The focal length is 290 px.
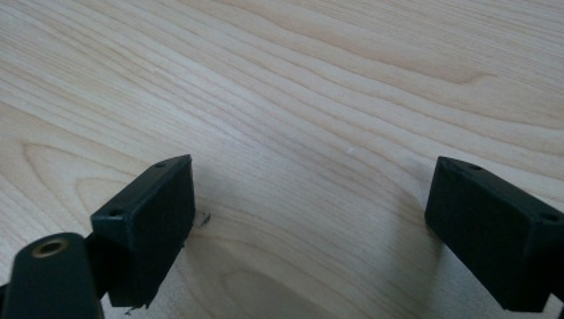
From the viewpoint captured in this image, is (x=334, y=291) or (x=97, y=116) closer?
(x=334, y=291)

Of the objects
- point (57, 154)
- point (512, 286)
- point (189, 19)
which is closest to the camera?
point (512, 286)

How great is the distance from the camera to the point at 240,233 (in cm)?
10.2

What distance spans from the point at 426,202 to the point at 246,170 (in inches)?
2.69

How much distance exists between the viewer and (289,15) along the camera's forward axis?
0.496ft

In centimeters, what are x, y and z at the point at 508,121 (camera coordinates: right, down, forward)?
(9.6, -1.6, 12.2)

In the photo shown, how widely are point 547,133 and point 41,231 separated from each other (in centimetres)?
20.0

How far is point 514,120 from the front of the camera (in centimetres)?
12.2

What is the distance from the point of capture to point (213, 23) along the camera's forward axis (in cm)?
14.9

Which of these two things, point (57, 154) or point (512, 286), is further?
point (57, 154)

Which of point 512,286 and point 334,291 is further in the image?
point 334,291

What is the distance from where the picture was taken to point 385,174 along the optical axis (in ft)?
0.364

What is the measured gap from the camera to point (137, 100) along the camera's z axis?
128 millimetres

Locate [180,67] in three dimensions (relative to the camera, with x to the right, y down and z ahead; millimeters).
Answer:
(-48, -44, 136)

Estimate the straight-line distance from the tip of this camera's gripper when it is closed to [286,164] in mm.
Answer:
8

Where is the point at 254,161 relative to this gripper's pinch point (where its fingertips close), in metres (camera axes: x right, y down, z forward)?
(-0.019, -0.006, 0.002)

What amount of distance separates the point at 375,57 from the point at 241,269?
11.1 centimetres

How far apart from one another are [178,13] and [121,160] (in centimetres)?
8.7

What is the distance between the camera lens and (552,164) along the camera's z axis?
4.46 inches

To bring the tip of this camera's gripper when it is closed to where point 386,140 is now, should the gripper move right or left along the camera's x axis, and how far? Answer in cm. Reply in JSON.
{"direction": "right", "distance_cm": 3.4}

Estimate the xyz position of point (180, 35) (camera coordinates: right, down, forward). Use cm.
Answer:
(-5.1, -6.3, 14.6)

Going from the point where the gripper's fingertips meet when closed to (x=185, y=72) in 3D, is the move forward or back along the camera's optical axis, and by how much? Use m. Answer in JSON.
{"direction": "forward", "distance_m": 0.022}

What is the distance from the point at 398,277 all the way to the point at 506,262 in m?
0.038

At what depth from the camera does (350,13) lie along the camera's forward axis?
0.152 meters

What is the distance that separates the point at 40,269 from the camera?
5.2cm

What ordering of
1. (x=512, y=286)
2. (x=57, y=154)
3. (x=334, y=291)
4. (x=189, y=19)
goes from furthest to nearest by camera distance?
(x=189, y=19), (x=57, y=154), (x=334, y=291), (x=512, y=286)
